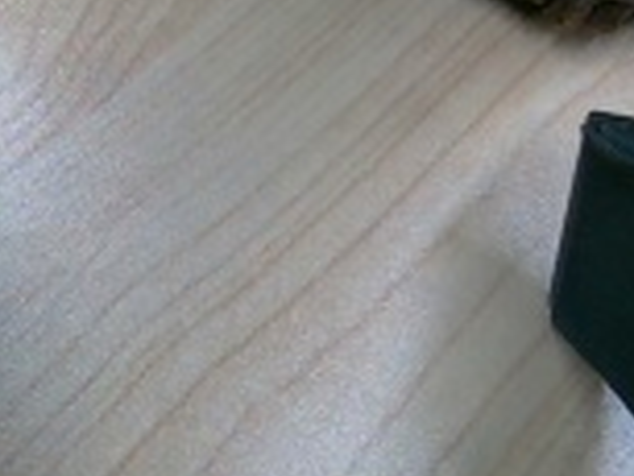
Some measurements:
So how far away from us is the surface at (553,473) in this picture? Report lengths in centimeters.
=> About 10.5 centimeters.
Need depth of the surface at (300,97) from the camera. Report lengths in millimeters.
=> About 117 millimeters.
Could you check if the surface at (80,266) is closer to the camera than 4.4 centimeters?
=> No.
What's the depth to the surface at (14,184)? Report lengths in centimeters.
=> About 10.5 centimeters.
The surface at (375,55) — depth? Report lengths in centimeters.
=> About 12.1 centimeters.
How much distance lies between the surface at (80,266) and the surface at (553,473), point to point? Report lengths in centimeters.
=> About 5.7 centimeters.
